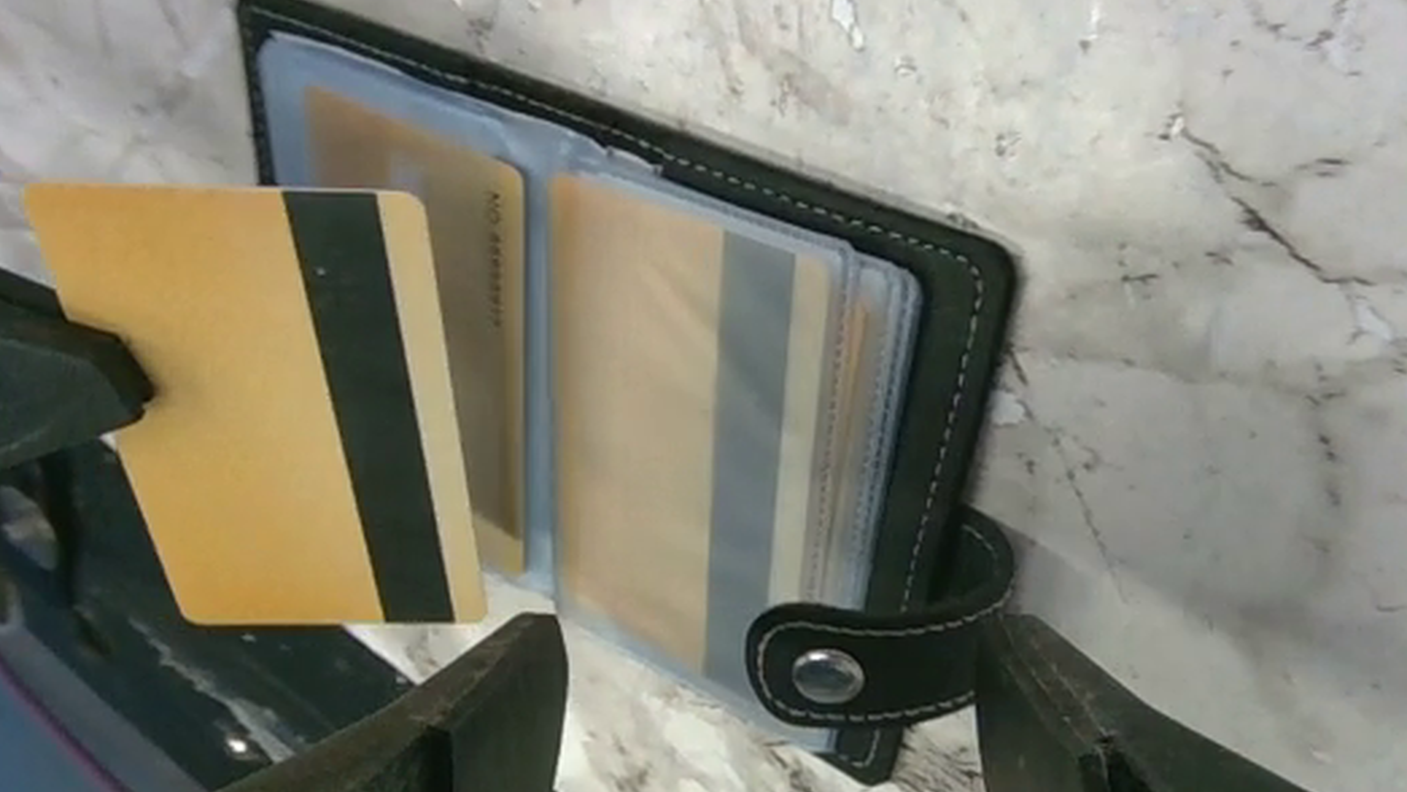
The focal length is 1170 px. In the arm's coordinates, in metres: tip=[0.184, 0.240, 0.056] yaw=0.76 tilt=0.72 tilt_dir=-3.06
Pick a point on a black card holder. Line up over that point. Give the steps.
Black card holder: at (861, 672)
Going straight down, the gripper lands at: (813, 604)
Error right in the picture: about 0.006 m
Error up in the picture: about -0.010 m
Picture right, in the arm's axes = (cos(yaw), sin(yaw)) = (cos(0.76), sin(0.76)) = (0.725, 0.689)
Picture up, in the arm's axes = (-sin(yaw), cos(yaw)) = (-0.689, 0.725)
Move = error right * picture right + error up * picture up = 0.006 * (0.725, 0.689) + (-0.010) * (-0.689, 0.725) = (0.011, -0.003) m
Goal = tip + move = (0.184, 0.240) + (0.011, -0.003) = (0.195, 0.237) m
Length of the move = sqrt(0.011^2 + (-0.003)^2) = 0.011 m
Lined up before moving (within 0.02 m)? 0.011 < 0.02, so yes
